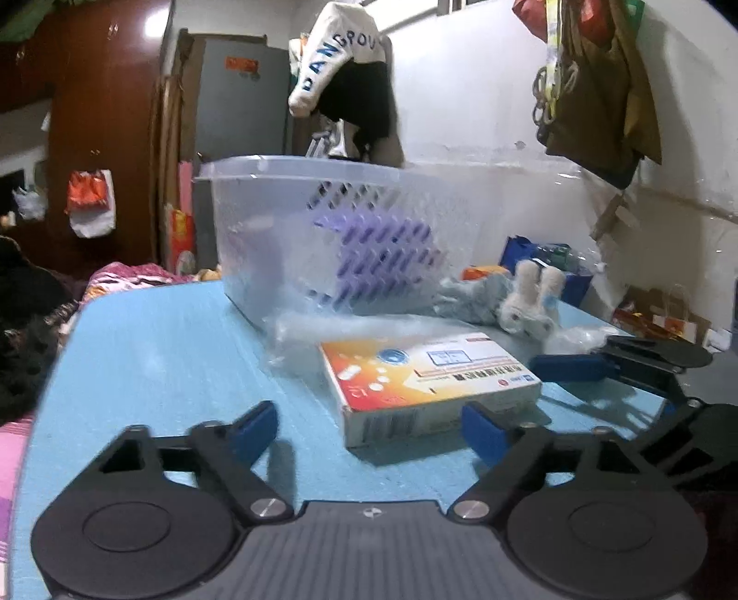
Is a blue counter visible? Return a boolean. Answer: True
Where in the image can you see the basket? Answer: (342, 235)
